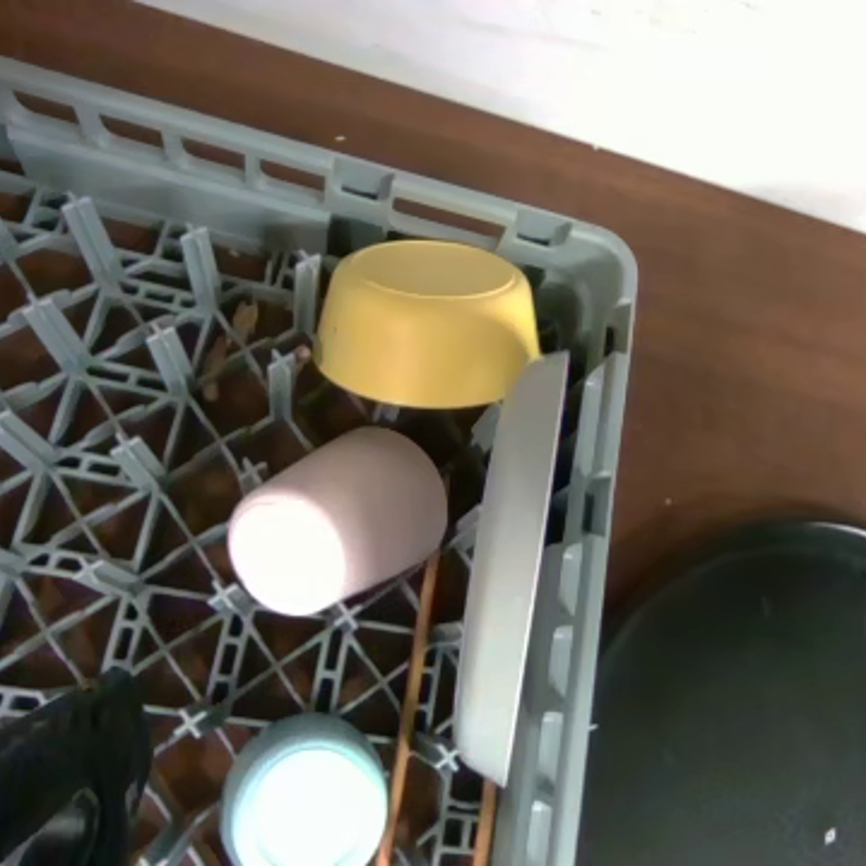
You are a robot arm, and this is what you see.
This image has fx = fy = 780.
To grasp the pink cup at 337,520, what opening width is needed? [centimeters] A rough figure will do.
7
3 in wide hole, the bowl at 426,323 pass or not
no
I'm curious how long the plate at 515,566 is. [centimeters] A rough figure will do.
15
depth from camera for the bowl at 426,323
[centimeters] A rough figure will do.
36
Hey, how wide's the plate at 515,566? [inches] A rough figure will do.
1
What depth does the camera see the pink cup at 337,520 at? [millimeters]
331
